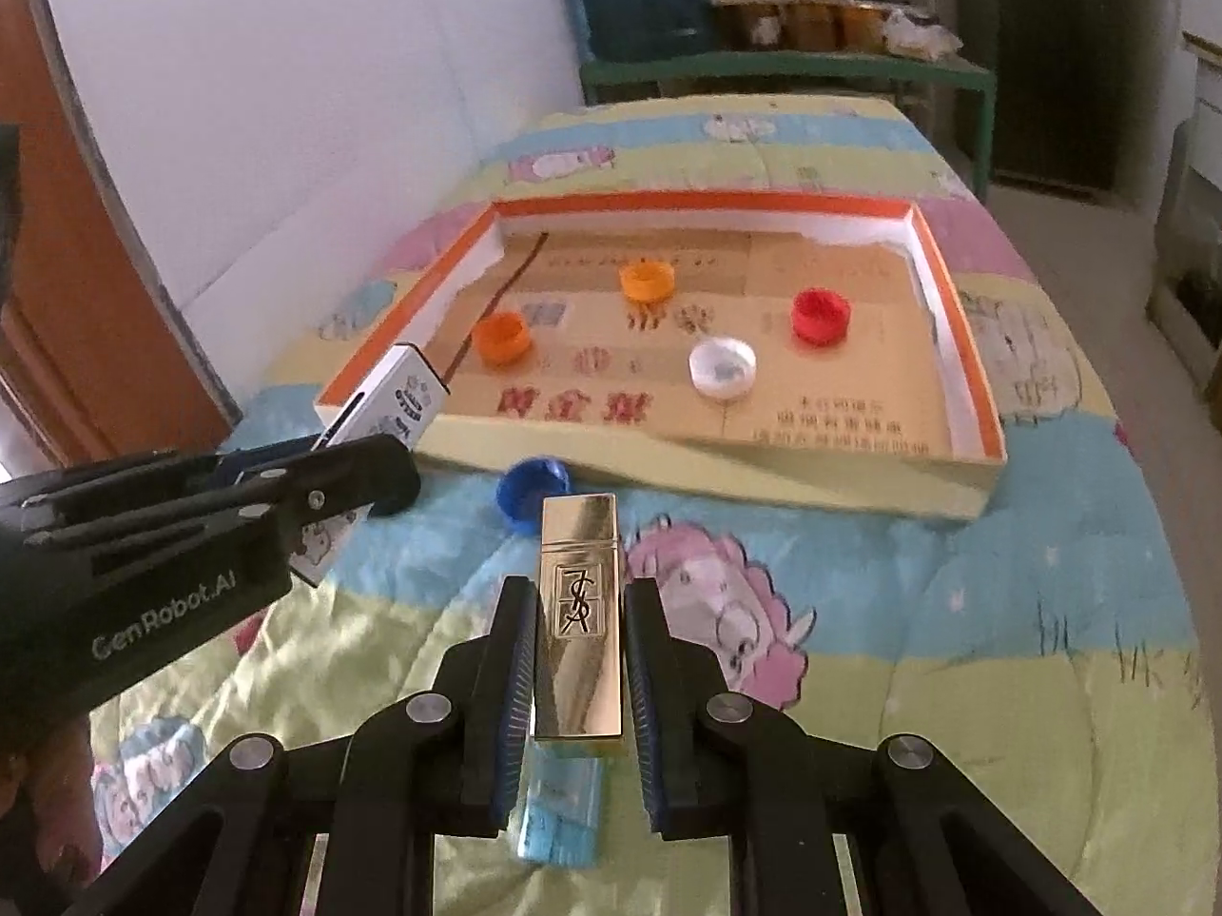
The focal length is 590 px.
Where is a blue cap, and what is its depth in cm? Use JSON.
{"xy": [534, 479], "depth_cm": 23.9}
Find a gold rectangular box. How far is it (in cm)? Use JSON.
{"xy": [576, 681], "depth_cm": 10.8}
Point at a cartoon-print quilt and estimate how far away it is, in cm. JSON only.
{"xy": [1031, 638], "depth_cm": 15.5}
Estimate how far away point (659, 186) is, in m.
0.458
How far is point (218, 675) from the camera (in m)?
0.201
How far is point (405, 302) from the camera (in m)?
0.327
